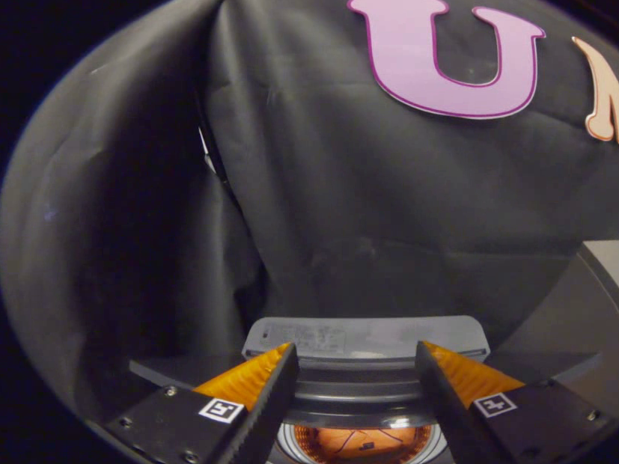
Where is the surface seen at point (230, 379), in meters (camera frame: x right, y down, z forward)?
(-0.043, 0.079, 0.095)

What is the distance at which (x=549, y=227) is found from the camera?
0.300 metres

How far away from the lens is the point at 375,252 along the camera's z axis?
0.441 meters

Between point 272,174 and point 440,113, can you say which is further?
point 272,174

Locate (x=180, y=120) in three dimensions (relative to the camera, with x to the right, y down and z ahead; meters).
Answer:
(-0.207, -0.194, 0.298)

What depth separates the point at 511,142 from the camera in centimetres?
24.8

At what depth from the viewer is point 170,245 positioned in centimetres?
32.4

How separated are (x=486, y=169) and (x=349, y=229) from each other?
0.262m

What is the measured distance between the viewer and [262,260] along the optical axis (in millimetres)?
440

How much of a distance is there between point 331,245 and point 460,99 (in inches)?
14.25

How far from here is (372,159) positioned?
349 millimetres

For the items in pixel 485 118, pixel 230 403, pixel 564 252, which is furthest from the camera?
pixel 564 252

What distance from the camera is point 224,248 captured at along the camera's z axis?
381mm

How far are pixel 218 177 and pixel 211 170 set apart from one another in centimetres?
2.1

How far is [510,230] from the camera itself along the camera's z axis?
338mm

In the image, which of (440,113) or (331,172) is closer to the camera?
(440,113)

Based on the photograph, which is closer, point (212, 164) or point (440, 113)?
point (440, 113)

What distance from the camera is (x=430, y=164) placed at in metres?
0.324

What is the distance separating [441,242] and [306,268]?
10.18 inches

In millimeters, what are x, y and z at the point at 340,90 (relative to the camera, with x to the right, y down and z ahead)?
(31, -230, 292)

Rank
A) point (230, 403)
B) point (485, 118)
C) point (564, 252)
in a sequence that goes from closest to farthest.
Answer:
1. point (230, 403)
2. point (485, 118)
3. point (564, 252)

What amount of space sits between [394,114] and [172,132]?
1.059 feet

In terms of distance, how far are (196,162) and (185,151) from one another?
0.030 m
